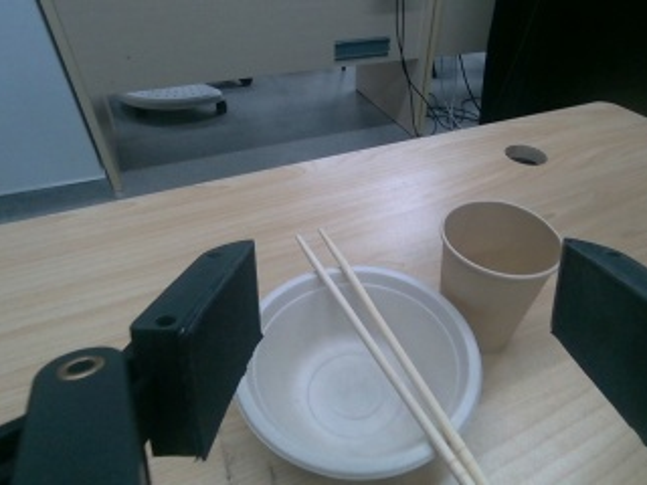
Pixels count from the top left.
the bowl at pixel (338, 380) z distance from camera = 0.271 m.
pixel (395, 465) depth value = 0.190 m.
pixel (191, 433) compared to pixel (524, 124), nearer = Pixel (191, 433).
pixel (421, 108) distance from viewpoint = 1.779 m.
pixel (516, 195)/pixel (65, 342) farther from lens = Pixel (516, 195).
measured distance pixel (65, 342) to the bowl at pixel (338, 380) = 0.182 m.
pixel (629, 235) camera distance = 0.384 m.
